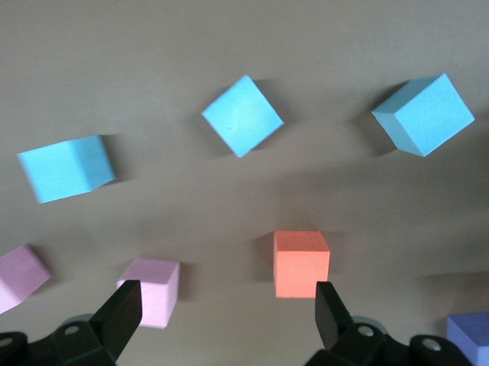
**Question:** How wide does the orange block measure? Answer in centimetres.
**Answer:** 6.4 centimeters

